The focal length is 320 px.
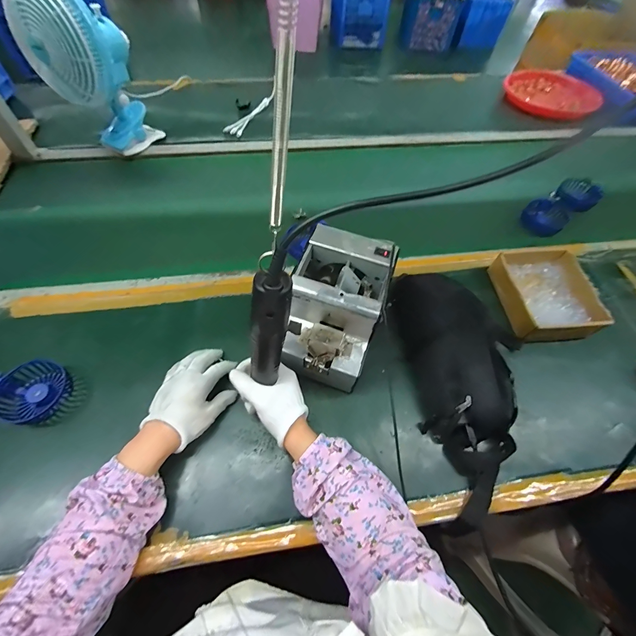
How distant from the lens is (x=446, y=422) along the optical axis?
0.440 meters

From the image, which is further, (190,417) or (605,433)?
(605,433)

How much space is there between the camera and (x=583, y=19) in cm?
148.1

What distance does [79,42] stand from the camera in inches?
22.88

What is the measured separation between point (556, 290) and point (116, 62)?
956mm

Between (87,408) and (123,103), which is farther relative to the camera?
(123,103)

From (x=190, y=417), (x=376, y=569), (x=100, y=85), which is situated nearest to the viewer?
(x=376, y=569)

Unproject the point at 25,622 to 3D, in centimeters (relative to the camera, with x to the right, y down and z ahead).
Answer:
(-26.7, 27.7, 28.9)

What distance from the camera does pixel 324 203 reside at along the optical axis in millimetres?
708

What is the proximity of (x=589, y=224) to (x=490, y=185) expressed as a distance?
0.226 metres

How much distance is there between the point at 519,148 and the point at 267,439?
91.0 cm

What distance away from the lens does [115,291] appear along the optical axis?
55.4cm

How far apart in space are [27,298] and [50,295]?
35mm

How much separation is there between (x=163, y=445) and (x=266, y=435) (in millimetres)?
132

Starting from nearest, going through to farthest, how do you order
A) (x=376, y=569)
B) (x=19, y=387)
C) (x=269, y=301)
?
(x=269, y=301)
(x=376, y=569)
(x=19, y=387)

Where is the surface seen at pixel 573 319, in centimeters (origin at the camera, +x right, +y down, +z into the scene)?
(41.6, 0.2, 51.7)

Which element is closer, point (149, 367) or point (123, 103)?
point (149, 367)

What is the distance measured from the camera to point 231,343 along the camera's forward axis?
0.537m

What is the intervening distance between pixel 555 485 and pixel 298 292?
0.420 m

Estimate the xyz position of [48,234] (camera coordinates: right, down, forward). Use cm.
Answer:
(-55.7, -17.3, 65.4)

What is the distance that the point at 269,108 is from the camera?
925 mm

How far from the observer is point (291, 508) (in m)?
0.398

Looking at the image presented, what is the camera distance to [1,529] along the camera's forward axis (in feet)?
1.279
